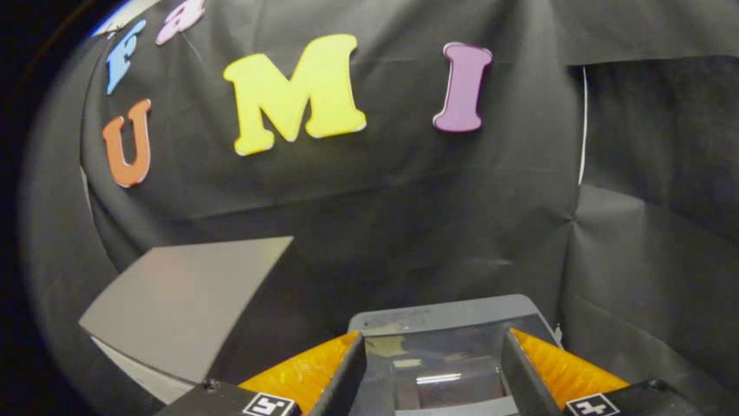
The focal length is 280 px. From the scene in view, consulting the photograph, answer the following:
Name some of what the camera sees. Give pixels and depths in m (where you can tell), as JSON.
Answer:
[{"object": "washing machine", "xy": [436, 398]}, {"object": "black cloth wall", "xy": [659, 215], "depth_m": 0.366}, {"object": "flat grey board", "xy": [179, 307]}]

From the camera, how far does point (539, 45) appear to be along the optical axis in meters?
0.55

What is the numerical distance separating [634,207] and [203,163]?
44.54 inches

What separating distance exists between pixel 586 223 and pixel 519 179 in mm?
249

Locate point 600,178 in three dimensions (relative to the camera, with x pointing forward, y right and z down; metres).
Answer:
(0.549, 0.589, -0.104)

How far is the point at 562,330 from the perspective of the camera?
0.69m

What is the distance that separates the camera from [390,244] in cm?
85.4

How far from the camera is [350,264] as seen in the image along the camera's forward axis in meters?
0.88

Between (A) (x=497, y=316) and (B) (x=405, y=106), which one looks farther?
(B) (x=405, y=106)

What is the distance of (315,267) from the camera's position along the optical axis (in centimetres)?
87.3

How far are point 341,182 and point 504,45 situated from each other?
0.63 meters

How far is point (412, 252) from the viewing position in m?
0.87

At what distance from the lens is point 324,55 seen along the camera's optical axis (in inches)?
22.95

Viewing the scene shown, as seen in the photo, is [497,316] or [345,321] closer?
[497,316]

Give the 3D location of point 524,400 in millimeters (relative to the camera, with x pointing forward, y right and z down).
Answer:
(76, 58, 93)

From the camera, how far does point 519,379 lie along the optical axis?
9.0cm

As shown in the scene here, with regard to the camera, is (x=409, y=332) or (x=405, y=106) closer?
(x=409, y=332)

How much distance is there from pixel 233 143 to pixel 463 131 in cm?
62.4
